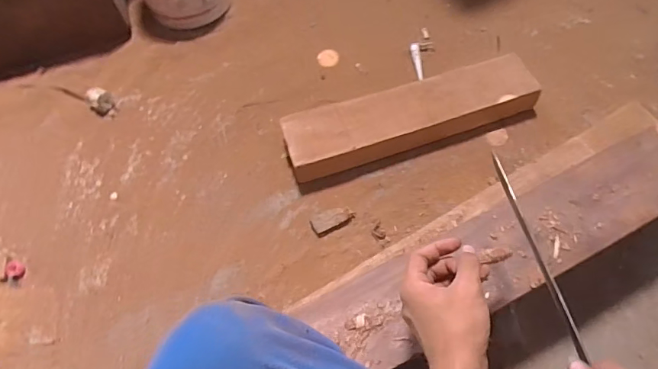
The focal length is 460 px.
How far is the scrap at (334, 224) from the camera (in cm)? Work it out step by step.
Endpoints: (313, 232), (353, 212)
Physical size: about 7.5 cm
Apparent size = sqrt((353 - 313)^2 + (232 - 212)^2) = 45 px
Distance = focal length * physical size / apparent size = 460 * 7.5 / 45 = 76.7 cm
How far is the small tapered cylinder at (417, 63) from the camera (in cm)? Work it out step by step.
Endpoints: (414, 42), (420, 80)
Physical size: about 7.8 cm
Apparent size = sqrt((420 - 414)^2 + (80 - 42)^2) = 38 px
Distance = focal length * physical size / apparent size = 460 * 7.8 / 38 = 94.4 cm
